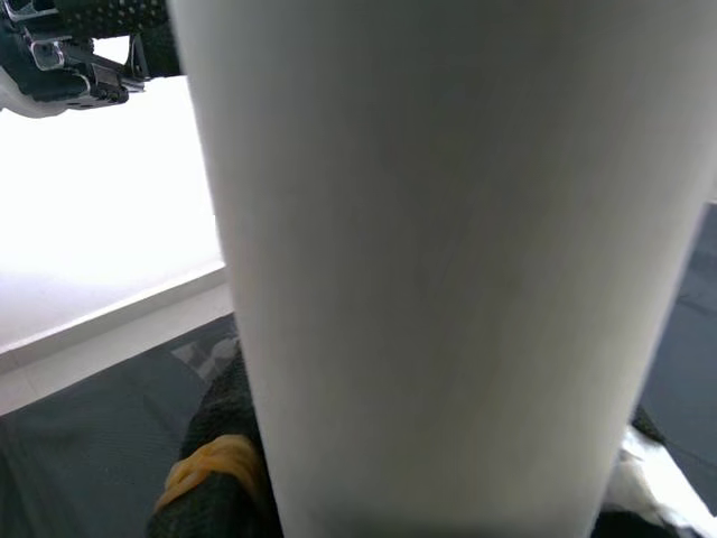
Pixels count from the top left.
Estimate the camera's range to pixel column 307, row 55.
About 4.3 cm.
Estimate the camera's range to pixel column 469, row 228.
About 4.6 cm.
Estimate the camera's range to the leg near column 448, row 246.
About 4.7 cm.
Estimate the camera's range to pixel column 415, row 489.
About 6.2 cm.
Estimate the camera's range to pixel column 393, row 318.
About 5.0 cm.
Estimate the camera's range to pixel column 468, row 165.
About 4.4 cm.
